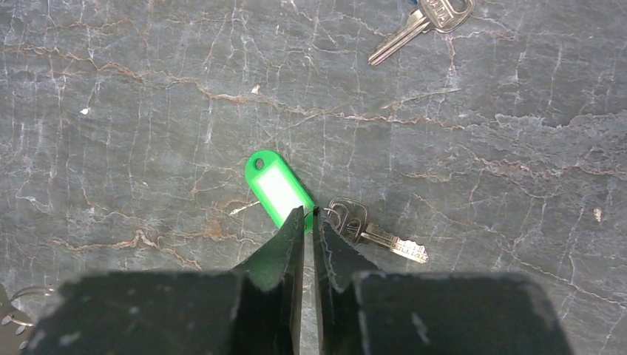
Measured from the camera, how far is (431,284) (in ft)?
0.107

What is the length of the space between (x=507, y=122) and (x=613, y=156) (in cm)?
4.5

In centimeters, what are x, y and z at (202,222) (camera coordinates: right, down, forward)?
(-5.9, 2.4, 17.3)

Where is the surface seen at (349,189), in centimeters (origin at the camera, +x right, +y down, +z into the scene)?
(1.8, 0.5, 15.8)

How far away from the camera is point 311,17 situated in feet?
0.528

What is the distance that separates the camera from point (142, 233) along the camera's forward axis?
0.180 meters

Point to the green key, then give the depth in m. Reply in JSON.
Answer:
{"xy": [279, 186], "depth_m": 0.159}

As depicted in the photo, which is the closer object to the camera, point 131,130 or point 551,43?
point 551,43

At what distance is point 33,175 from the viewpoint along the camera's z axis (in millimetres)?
193

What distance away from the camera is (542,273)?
14.3cm

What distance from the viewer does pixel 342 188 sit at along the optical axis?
159mm

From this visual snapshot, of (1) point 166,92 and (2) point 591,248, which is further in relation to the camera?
(1) point 166,92

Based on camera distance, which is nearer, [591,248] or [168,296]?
[168,296]

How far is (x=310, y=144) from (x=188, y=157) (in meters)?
0.068

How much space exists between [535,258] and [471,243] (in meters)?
0.028

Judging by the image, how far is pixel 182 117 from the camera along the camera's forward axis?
6.87 inches

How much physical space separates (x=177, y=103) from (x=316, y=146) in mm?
82

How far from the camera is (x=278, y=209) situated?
0.523 ft
